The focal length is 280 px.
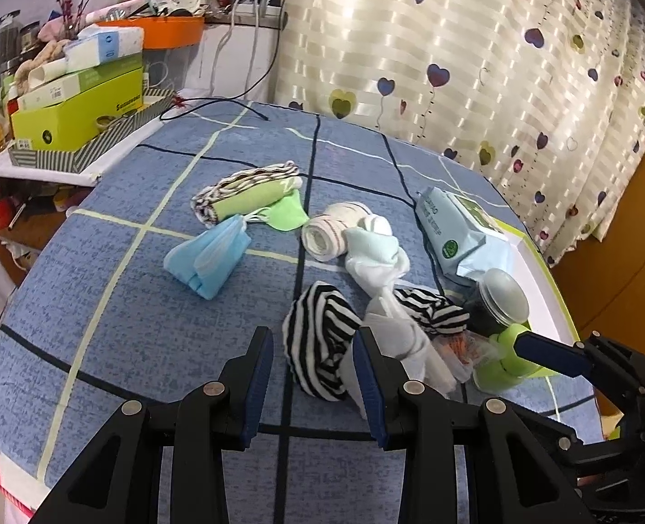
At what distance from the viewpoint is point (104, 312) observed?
0.171 metres

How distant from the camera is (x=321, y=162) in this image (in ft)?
1.375

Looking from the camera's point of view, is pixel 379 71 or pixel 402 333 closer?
pixel 402 333

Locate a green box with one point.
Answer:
[80, 108]

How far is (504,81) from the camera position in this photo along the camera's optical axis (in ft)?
1.755

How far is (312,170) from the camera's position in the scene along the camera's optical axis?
393 mm

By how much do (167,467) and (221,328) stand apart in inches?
4.58

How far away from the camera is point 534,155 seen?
2.361 feet

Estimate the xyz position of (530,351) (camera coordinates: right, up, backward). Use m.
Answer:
(0.135, -0.057, -0.137)

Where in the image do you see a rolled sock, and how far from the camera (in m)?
(335, 227), 0.257 m

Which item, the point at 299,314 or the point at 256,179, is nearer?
the point at 299,314

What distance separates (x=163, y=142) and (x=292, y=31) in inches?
14.60

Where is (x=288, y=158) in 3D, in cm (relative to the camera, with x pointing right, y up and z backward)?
(-5.1, 15.6, -40.1)

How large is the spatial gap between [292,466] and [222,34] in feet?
2.770

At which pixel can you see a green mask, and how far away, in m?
(285, 213), 0.308 m

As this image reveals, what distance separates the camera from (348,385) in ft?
0.578

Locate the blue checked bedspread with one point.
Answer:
[152,322]

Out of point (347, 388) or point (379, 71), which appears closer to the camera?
point (347, 388)

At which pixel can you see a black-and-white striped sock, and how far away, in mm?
[317, 336], 195 mm

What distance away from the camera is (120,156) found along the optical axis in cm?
31.9

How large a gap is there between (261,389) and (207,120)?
0.502 metres

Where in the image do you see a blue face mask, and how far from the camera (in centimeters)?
(208, 259), 20.3 centimeters

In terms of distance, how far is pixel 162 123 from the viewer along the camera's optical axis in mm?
420
